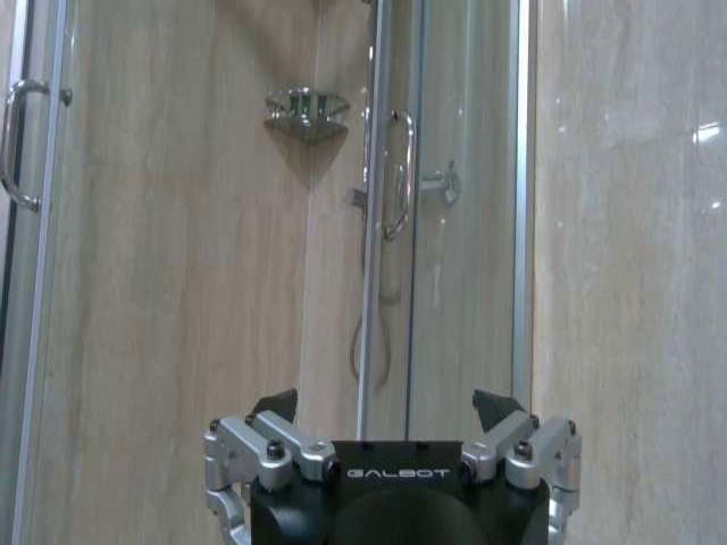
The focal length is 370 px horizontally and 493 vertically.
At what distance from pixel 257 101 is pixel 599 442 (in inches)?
50.50

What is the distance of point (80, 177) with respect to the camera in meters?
0.98

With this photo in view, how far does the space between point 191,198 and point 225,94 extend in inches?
11.87

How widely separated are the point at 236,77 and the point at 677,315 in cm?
132.4

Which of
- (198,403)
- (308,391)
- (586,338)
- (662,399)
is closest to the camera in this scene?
(662,399)

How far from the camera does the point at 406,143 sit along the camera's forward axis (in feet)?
1.95

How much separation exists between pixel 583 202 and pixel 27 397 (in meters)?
1.02

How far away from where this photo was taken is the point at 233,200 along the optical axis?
4.192 feet

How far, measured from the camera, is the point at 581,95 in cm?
78.6

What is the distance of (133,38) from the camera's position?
3.531 ft

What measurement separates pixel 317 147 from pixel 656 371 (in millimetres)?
1197

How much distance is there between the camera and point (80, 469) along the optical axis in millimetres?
965

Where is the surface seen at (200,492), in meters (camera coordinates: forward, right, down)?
(1.189, -0.536, 0.528)

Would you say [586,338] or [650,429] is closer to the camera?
[650,429]

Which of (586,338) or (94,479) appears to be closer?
(586,338)

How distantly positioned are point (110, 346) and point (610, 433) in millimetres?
1227

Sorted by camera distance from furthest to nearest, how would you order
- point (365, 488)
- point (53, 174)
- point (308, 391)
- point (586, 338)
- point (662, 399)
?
point (308, 391), point (586, 338), point (662, 399), point (53, 174), point (365, 488)

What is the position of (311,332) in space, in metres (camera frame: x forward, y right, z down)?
(1.393, -0.203, 0.158)

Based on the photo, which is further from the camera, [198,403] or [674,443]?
[198,403]

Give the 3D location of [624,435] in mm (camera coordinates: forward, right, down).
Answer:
(685, 487, 225)

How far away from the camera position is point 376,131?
22.88 inches

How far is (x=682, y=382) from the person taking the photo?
0.63 meters

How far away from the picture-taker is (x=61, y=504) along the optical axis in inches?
36.92
